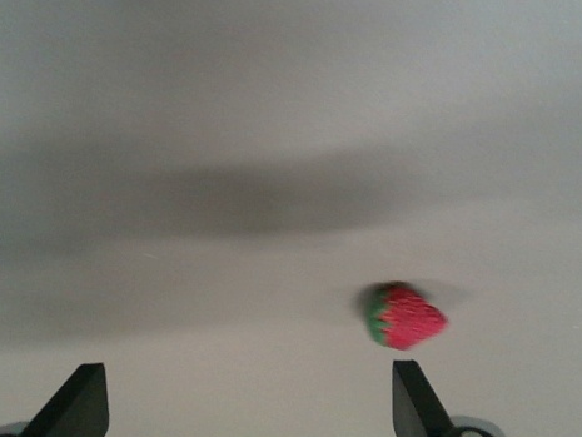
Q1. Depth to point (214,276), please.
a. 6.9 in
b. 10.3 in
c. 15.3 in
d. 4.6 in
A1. b. 10.3 in

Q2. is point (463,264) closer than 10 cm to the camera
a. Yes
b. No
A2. b. No

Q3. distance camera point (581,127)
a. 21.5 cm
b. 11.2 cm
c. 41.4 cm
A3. a. 21.5 cm

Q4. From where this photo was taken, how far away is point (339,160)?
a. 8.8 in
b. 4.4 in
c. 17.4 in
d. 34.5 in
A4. a. 8.8 in

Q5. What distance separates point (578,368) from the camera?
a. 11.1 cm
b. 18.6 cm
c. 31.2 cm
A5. c. 31.2 cm

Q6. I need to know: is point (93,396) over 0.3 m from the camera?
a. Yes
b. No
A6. b. No

